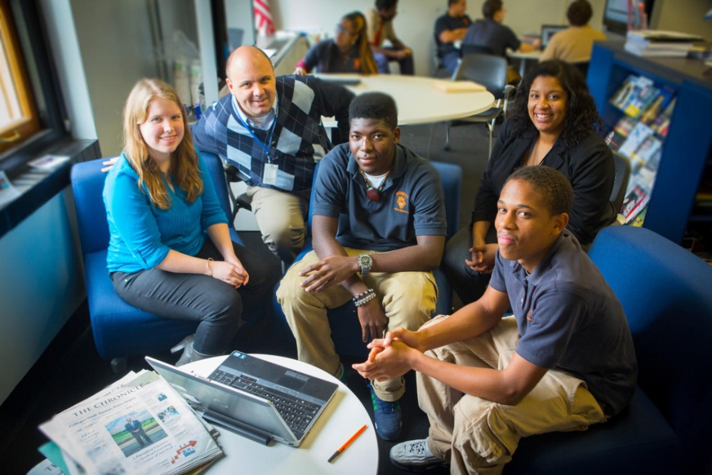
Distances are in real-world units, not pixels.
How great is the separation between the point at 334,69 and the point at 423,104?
0.39 metres

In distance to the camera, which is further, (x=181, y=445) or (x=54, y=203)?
(x=54, y=203)

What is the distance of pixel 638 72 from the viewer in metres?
3.15

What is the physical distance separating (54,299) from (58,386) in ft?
0.98

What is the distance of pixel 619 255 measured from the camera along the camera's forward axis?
1391 mm

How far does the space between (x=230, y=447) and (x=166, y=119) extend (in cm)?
94

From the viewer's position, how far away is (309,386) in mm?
1239

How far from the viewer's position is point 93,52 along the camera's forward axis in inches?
38.2

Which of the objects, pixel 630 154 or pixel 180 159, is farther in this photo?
pixel 630 154

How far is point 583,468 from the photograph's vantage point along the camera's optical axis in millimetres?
1146

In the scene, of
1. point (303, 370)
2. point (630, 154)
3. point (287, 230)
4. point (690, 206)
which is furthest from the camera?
point (630, 154)

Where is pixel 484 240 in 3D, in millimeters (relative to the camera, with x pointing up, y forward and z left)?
(-9, 1689, -419)

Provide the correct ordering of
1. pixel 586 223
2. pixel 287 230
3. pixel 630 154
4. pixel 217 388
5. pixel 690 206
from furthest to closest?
pixel 630 154
pixel 690 206
pixel 287 230
pixel 586 223
pixel 217 388

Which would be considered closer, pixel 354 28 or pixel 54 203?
pixel 54 203

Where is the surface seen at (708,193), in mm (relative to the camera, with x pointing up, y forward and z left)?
(214, 2539, -1724)

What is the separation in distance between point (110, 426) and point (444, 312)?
3.44 ft

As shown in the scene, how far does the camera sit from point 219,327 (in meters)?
1.62

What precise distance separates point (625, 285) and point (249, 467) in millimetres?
1032

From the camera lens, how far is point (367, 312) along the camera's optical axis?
62.6 inches

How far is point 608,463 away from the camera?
45.4 inches

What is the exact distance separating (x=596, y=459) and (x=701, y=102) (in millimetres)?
2014

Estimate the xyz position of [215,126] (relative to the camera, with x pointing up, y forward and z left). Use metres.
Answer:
(0.41, 1.93, 0.52)

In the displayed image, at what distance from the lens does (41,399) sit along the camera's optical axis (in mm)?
1582
